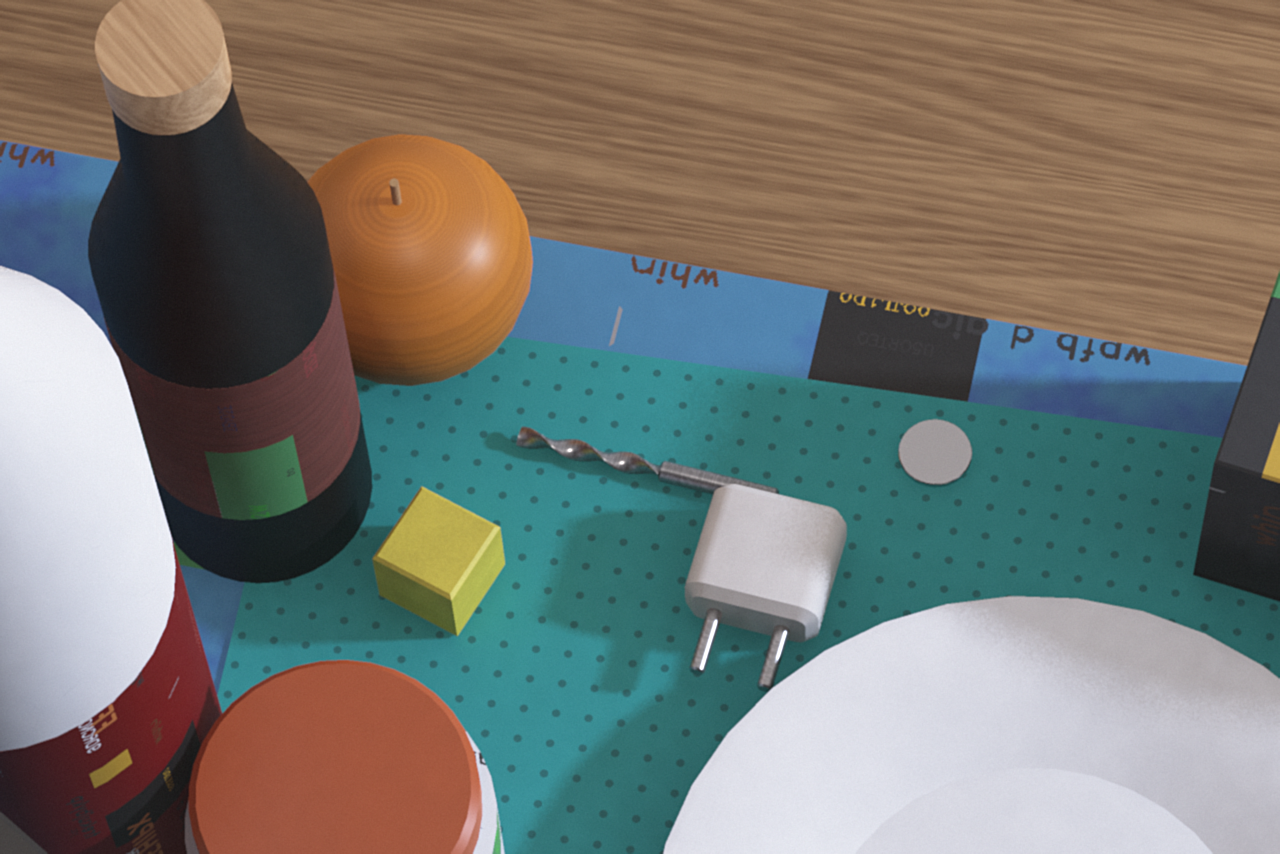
What's the camera depth reading for the cube located at <439, 561>? Roughly is fine. roughly 4 ft
What's the camera depth reading for the spot at pixel <1149, 179>? Roughly is fine. roughly 8 ft
What's the camera depth reading for the spot at pixel <367, 226>? Roughly is fine. roughly 4 ft
What's the camera depth reading for the bottle located at <223, 309>? Roughly is fine. roughly 4 ft
What's the camera depth reading for the spot at pixel <401, 592>? Roughly is fine. roughly 4 ft
What's the camera depth reading for the coin located at <935, 453>? Roughly is fine. roughly 4 ft
If I'm looking through this camera, how far away is the spot at pixel <58, 273>? Roughly is fine. roughly 4 ft
